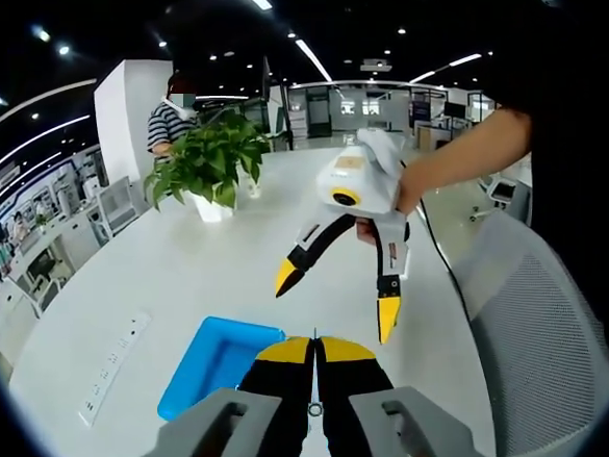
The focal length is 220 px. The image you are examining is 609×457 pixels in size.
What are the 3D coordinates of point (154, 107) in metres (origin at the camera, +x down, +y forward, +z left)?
(-1.740, 2.241, 2.147)

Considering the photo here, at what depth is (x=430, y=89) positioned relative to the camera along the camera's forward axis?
174.20 inches

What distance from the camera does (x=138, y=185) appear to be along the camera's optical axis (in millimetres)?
2237

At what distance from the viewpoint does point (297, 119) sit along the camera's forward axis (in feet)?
18.82

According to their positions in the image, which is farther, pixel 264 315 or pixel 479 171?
pixel 264 315

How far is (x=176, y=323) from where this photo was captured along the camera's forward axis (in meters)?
0.32

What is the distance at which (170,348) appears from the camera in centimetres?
27.5

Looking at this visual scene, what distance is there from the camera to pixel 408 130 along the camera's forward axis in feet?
17.08

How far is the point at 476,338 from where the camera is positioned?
24.5 centimetres

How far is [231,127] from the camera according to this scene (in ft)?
1.91

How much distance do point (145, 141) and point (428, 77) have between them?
6.47 m

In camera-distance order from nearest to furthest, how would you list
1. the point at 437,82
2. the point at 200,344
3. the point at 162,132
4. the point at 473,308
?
1. the point at 200,344
2. the point at 473,308
3. the point at 162,132
4. the point at 437,82

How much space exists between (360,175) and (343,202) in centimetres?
3.5

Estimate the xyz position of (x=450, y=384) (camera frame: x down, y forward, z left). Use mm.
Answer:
(197, 179, -184)

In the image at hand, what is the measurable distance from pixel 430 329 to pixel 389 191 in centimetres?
22.6

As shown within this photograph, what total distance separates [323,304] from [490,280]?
293 mm

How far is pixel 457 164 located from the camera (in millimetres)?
216

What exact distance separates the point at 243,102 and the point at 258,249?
19.210 ft

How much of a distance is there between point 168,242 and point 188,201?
0.39 meters

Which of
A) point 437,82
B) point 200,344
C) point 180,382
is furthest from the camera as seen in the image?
point 437,82

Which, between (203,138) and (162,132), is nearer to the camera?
(203,138)

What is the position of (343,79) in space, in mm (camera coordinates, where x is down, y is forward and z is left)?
(-4101, 4975, -1003)

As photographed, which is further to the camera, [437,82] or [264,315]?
[437,82]
